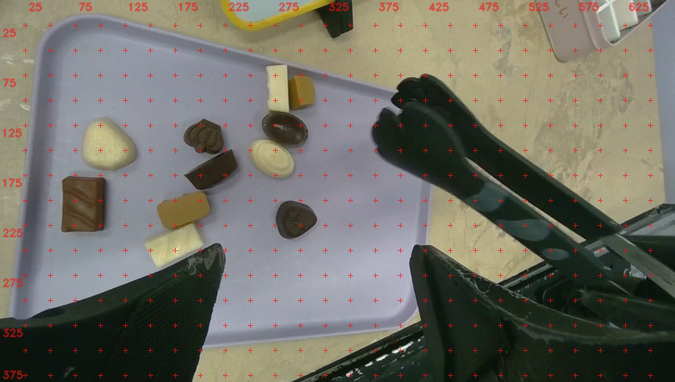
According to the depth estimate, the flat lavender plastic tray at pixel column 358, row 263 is 31.2 centimeters from the camera.
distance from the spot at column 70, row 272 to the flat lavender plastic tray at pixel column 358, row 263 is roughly 21.3 centimeters
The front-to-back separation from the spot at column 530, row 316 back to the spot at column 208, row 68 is 17.7 centimeters.
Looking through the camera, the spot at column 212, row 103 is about 25.4 centimeters away.
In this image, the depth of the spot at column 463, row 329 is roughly 10.0 centimeters.
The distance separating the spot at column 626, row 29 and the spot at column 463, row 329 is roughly 52.3 centimeters.
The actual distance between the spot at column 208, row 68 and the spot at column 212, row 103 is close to 2.5 centimeters.
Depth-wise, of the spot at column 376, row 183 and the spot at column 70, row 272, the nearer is the spot at column 70, row 272.
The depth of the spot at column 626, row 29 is 42.8 centimeters.
